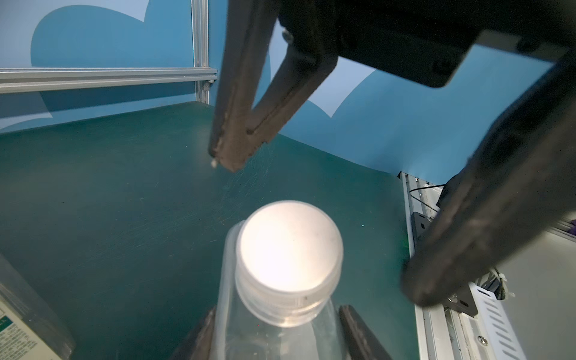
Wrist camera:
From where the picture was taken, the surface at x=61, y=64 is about 39.0 cm away.
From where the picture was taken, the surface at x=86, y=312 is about 17.7 cm away.
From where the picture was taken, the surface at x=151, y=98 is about 55.3 cm away.
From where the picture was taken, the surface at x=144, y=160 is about 35.8 cm away.
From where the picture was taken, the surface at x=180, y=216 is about 28.1 cm away.
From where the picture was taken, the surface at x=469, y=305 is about 26.9 cm away.
